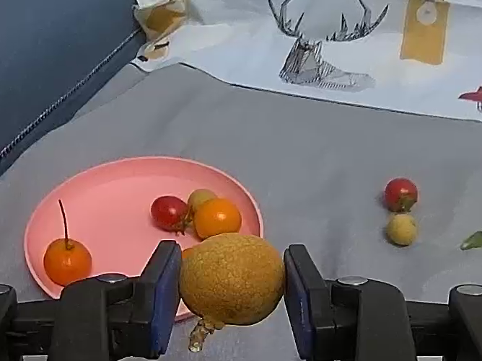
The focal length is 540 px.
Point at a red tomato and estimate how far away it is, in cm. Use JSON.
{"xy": [401, 194], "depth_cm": 47.1}
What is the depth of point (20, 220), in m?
0.458
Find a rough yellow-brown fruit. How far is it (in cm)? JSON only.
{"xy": [232, 279], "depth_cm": 12.9}
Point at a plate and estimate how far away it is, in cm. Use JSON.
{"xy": [108, 201], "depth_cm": 49.0}
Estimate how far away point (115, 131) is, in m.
0.582
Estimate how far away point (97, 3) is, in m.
0.673
